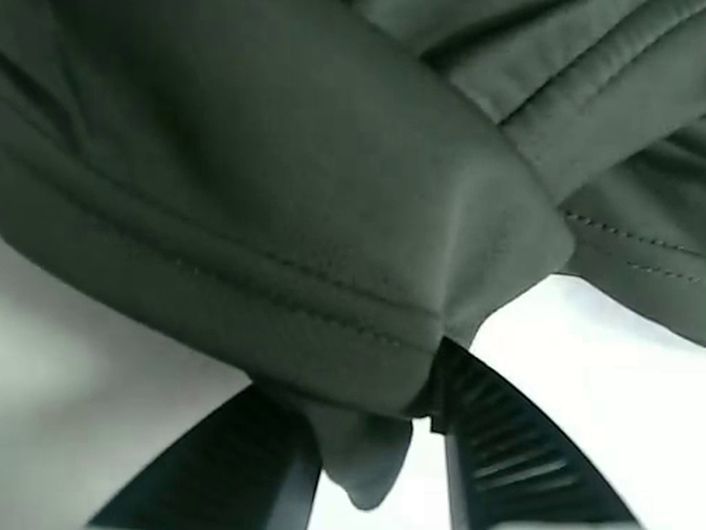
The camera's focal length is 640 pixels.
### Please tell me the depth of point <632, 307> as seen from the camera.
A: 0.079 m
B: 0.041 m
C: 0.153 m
C

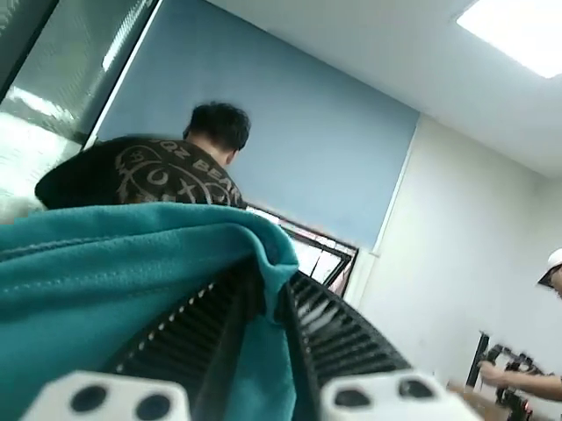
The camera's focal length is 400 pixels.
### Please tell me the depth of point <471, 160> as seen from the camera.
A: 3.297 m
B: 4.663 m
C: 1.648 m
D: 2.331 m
D

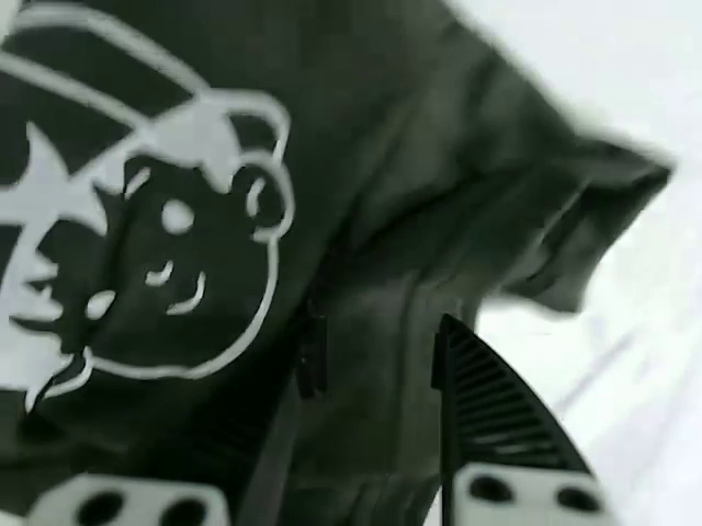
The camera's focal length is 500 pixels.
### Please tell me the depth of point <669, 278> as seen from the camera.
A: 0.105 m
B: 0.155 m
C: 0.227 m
B

